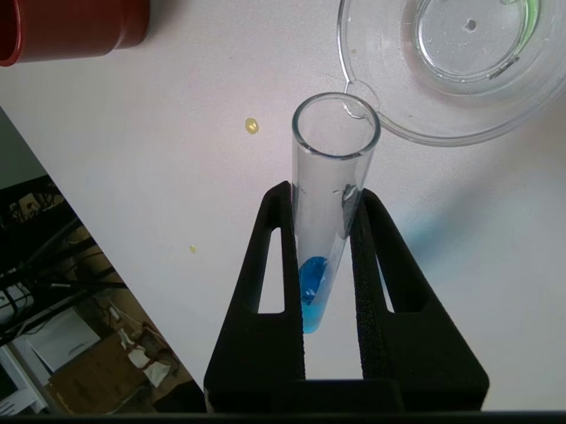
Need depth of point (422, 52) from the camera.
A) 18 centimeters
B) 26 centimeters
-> A) 18 centimeters
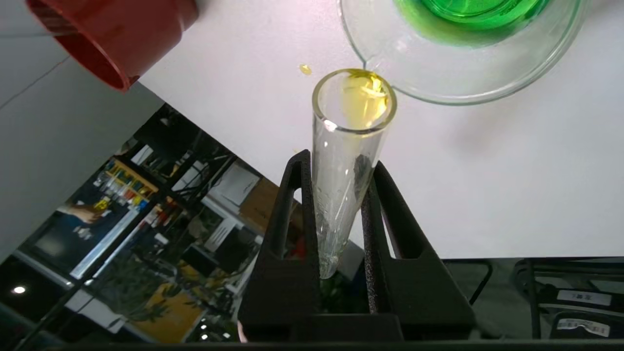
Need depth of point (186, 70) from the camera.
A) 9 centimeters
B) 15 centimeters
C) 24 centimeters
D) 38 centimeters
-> D) 38 centimeters
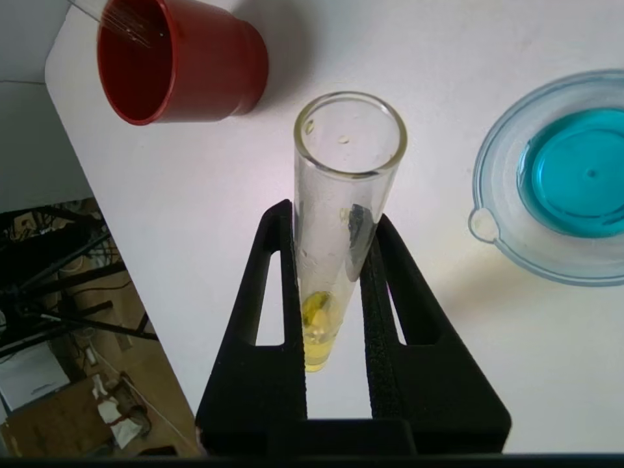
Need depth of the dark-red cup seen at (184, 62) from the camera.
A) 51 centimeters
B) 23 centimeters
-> B) 23 centimeters
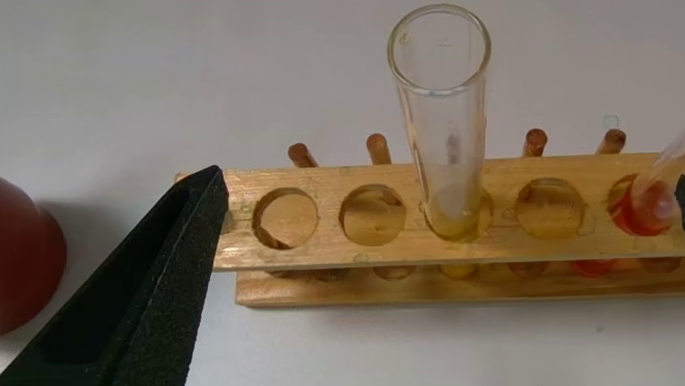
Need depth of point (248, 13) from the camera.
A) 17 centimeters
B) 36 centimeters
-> B) 36 centimeters
